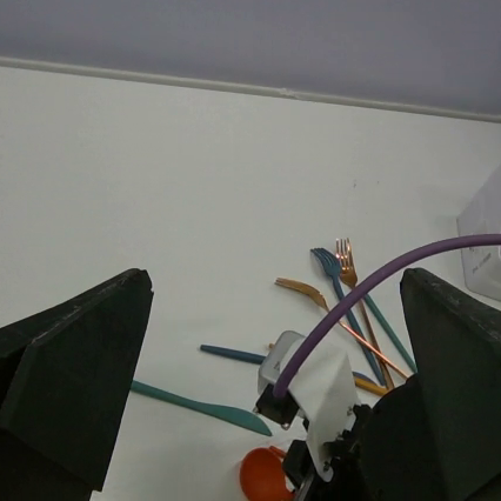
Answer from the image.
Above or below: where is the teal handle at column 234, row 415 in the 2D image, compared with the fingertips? Below
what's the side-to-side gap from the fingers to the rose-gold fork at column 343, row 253 Right: 0.069 metres
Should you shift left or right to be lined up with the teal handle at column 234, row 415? Left
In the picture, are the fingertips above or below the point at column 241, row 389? Above
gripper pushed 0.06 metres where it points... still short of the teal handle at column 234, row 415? No
